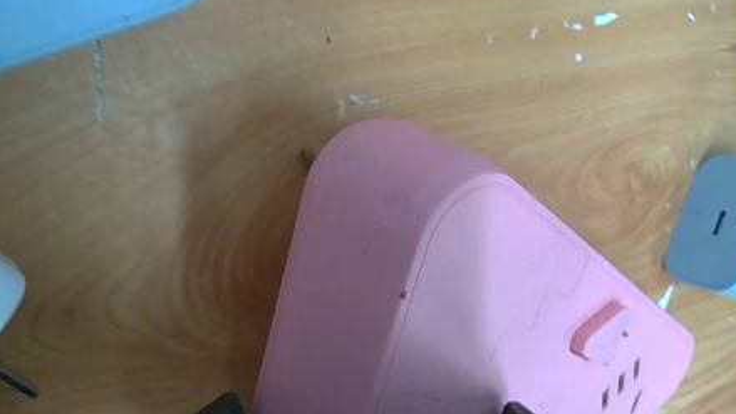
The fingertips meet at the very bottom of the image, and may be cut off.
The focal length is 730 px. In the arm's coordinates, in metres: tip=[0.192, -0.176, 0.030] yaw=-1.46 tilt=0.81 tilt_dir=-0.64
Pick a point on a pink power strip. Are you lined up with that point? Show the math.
Pink power strip: at (456, 309)
Spot straight below the gripper: (369, 405)
Offset right in the image ~ 0.001 m
Offset up in the image ~ 0.026 m
Image right, in the arm's axes = (cos(yaw), sin(yaw)) = (cos(-1.46), sin(-1.46)) = (0.111, -0.994)
Image up, in the arm's axes = (-sin(yaw), cos(yaw)) = (0.994, 0.111)
Move = offset right * image right + offset up * image up = 0.001 * (0.111, -0.994) + 0.026 * (0.994, 0.111) = (0.026, 0.002) m
Goal = tip + move = (0.192, -0.176) + (0.026, 0.002) = (0.218, -0.174) m
Length of the move = sqrt(0.026**2 + 0.002**2) = 0.026 m
Lined up (within 0.02 m)? 0.026 >= 0.02, so no
